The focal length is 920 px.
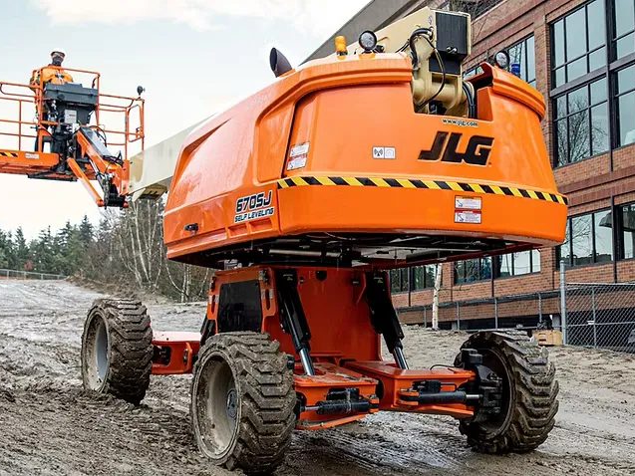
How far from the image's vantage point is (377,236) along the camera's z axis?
707cm

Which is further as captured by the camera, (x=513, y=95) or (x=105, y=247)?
(x=105, y=247)

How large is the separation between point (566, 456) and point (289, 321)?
2.99 metres

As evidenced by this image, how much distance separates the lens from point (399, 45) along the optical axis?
7.47 meters

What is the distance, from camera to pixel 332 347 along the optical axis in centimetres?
838

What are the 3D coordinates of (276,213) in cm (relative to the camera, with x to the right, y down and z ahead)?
(-30, -18, 672)

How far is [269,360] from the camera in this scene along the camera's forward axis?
679cm

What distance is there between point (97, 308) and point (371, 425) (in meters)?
3.35

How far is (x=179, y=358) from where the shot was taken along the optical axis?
9.81m

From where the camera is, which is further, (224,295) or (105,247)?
(105,247)

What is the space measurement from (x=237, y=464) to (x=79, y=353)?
10.9 meters

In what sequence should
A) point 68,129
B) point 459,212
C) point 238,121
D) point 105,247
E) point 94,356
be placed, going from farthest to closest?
1. point 105,247
2. point 68,129
3. point 94,356
4. point 238,121
5. point 459,212

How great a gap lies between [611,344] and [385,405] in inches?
667

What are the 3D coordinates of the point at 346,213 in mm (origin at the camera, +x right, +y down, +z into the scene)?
(200, -169, 6381)

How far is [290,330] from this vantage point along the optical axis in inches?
304

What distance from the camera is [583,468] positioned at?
8.08m

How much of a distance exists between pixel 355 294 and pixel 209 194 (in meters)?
1.67

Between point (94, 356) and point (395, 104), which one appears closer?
point (395, 104)

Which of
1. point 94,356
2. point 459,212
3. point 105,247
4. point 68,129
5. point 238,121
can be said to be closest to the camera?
point 459,212

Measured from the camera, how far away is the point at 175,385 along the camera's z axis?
501 inches

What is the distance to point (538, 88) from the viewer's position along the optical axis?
2822 centimetres

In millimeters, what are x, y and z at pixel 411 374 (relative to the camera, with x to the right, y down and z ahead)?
(755, 1105, 7433)

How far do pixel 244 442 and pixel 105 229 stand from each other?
1866 inches
